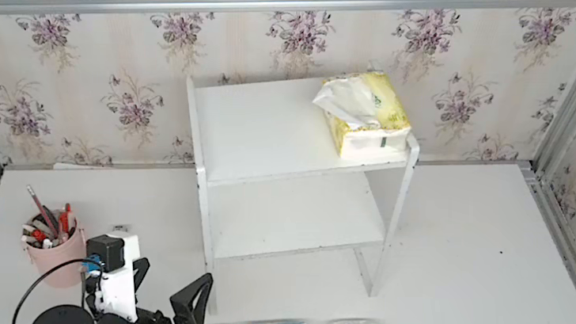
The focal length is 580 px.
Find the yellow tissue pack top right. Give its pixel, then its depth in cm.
(365, 116), 76.9 cm
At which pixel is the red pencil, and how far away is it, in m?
(50, 219), 0.996 m
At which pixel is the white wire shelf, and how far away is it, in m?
(274, 182), 0.762 m
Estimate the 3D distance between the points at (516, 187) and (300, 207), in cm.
54.2
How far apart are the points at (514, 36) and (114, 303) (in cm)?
88.0
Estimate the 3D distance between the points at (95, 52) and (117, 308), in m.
0.62
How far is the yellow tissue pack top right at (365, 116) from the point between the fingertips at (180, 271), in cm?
32.0
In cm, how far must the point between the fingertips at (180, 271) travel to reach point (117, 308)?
10.6
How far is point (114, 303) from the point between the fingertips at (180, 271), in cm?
11.1
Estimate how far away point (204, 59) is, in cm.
108.1
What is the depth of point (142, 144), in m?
1.22
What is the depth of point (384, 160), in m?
0.77
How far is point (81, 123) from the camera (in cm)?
117.7
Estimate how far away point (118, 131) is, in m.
1.19
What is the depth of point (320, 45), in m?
1.07
